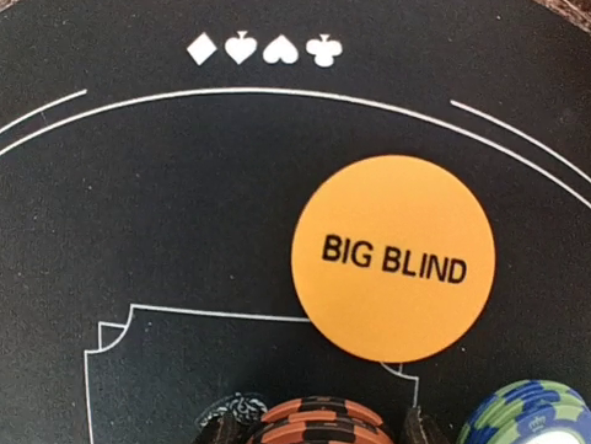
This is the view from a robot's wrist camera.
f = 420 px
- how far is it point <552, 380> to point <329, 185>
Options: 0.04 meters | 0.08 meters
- 0.08 meters
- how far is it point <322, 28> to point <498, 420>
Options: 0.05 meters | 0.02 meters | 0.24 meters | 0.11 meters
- 0.11 meters
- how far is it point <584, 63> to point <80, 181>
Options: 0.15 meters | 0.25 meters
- 0.15 meters
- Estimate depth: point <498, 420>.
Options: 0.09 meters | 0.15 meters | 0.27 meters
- 0.09 meters
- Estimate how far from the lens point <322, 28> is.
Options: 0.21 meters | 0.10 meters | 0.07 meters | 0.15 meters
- 0.10 meters
